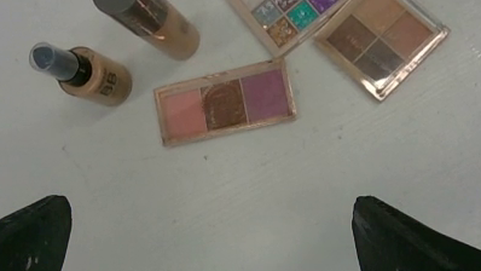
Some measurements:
Reading this photo right to left, which comes first, the brown-toned palette at (x=378, y=38) or the pink palette at (x=247, y=98)? the brown-toned palette
Suppose the pink palette at (x=247, y=98) is to be moved into the brown-toned palette at (x=378, y=38)'s column of the photo. Is the needed shift toward the right? yes
